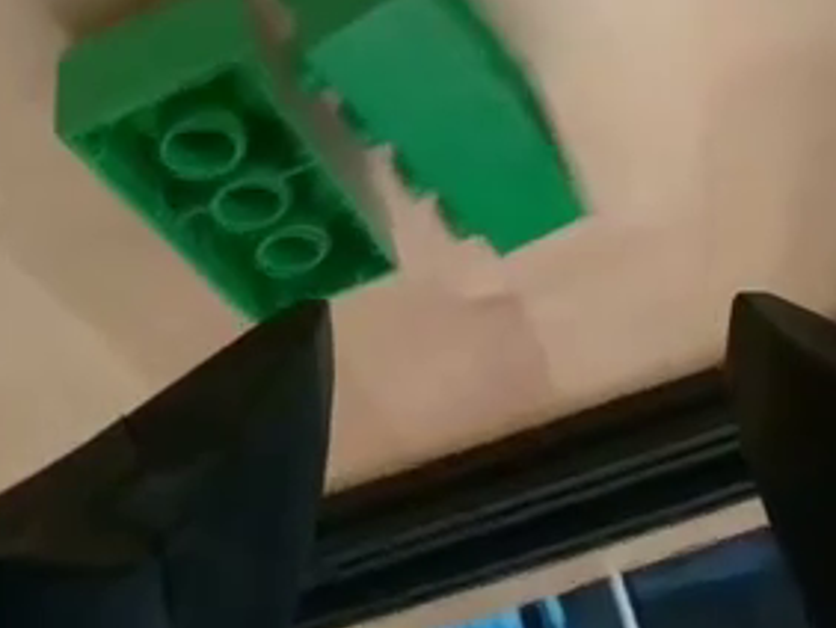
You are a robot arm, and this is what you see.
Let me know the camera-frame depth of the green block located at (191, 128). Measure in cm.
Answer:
Approx. 15.6 cm.
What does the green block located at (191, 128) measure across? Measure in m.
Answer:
Approx. 0.034 m.
